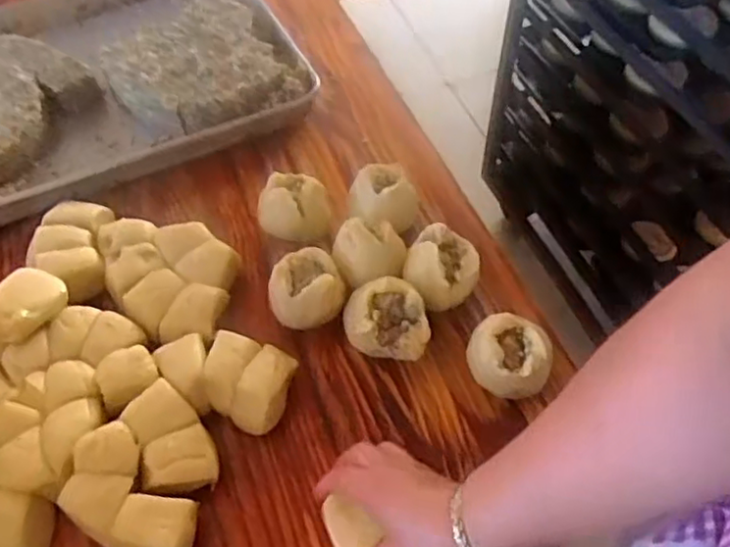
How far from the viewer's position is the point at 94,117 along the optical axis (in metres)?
0.855

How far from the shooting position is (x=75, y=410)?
0.548 meters

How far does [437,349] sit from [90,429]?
31.9 cm

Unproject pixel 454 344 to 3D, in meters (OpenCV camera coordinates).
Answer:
(0.087, 0.069, 0.644)

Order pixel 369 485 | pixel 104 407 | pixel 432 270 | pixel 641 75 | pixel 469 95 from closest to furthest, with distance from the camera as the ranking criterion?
pixel 369 485 → pixel 104 407 → pixel 432 270 → pixel 641 75 → pixel 469 95

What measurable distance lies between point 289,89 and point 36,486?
0.521 meters

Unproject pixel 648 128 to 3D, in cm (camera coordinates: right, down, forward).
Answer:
(51.0, -26.1, 120.8)

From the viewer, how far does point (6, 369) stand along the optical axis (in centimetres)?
58.5

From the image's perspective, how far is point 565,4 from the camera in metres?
1.191

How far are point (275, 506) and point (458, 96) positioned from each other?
1.905 m

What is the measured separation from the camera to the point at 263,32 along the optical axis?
0.861 metres

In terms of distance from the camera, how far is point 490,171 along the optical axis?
1.672 m

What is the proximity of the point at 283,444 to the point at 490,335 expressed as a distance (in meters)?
0.208

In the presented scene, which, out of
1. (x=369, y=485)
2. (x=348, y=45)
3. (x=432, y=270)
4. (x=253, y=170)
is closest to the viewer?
(x=369, y=485)

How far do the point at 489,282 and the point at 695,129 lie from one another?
805 millimetres

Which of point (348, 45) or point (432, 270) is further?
point (348, 45)

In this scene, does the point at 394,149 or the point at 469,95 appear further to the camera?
the point at 469,95

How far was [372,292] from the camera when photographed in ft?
2.008

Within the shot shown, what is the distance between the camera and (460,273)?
62.8 cm

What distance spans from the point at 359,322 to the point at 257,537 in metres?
0.202

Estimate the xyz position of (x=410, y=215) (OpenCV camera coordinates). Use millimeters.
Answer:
(48, -62, 697)

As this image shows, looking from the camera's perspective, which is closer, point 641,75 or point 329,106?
point 329,106

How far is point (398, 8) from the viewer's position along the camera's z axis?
7.543 feet
